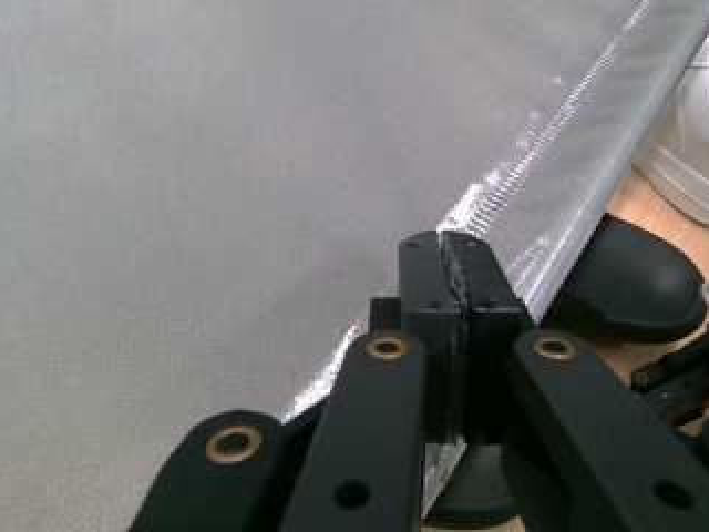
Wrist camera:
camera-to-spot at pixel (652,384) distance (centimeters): 22
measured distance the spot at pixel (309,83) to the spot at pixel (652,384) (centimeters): 21
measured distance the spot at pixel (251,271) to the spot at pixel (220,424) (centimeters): 9
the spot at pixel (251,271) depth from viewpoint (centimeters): 15
